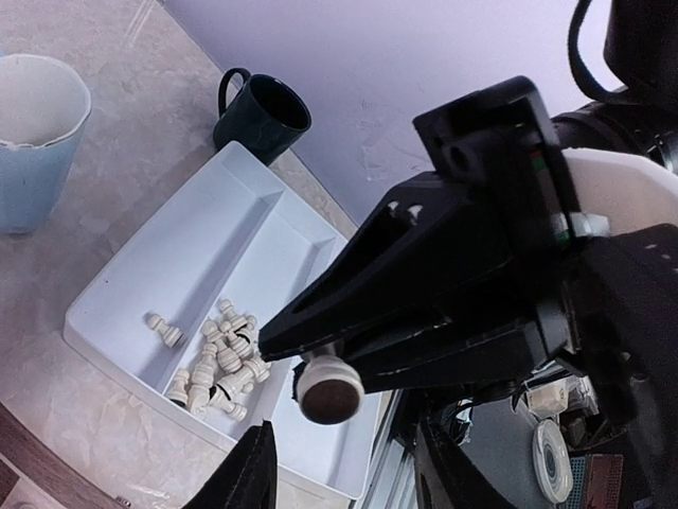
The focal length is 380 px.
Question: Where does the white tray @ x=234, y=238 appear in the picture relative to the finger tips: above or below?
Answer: The white tray @ x=234, y=238 appears above the finger tips in the picture.

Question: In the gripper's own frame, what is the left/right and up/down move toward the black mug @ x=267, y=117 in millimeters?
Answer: 73 mm to the left and 55 mm up to line up with the black mug @ x=267, y=117.

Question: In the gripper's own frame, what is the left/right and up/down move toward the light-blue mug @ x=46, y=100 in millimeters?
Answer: 192 mm to the left and 100 mm up to line up with the light-blue mug @ x=46, y=100.

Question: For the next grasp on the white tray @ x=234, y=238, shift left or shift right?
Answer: Left for the white tray.

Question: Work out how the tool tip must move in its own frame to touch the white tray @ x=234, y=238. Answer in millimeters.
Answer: In the gripper's frame, the offset from the fingertips to the white tray @ x=234, y=238 is 105 mm to the left, 57 mm down and 271 mm forward.

